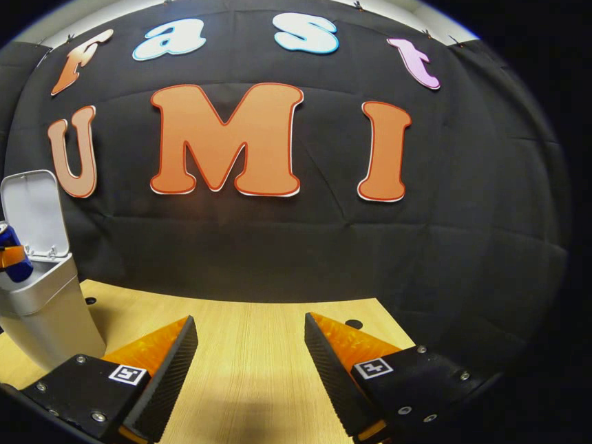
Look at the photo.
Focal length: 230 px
estimated depth of the wooden table located at (x=248, y=383) (m) = 0.320
the spot at (x=122, y=147) depth beyond the spot at (x=65, y=233) (m) = 0.178
the spot at (x=122, y=147) to the wooden table located at (x=248, y=383) straight line (m) = 0.701
the spot at (x=74, y=283) vs the spot at (x=157, y=316) closest = spot at (x=74, y=283)
